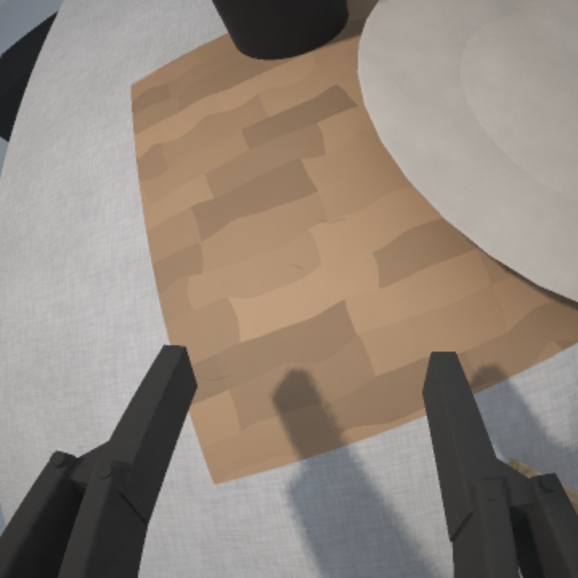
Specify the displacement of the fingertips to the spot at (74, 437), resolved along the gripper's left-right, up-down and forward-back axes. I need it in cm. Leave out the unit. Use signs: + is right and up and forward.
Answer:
-14.3, -8.2, 1.5
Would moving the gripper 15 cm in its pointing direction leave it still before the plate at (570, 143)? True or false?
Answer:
False
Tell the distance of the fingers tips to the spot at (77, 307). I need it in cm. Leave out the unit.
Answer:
16.5
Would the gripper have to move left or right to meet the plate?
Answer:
right
